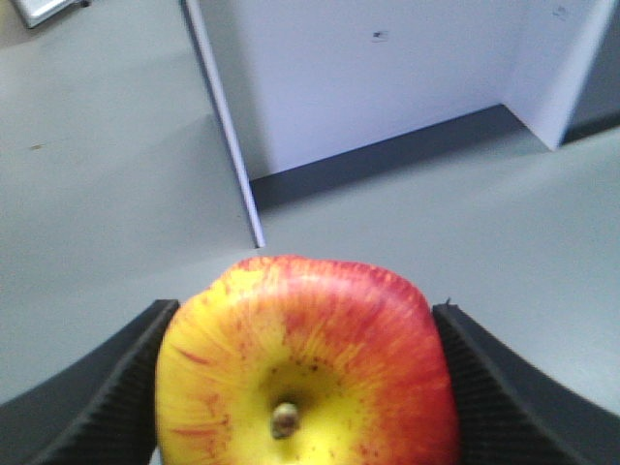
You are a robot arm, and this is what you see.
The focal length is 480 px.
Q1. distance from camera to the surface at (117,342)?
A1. 0.095 meters.

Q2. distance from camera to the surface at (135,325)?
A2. 0.105 meters.

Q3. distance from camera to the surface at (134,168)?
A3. 1.857 meters.

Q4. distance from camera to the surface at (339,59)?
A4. 1.516 meters.

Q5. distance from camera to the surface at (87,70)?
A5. 2.315 meters.

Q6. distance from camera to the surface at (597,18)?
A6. 1.376 meters.

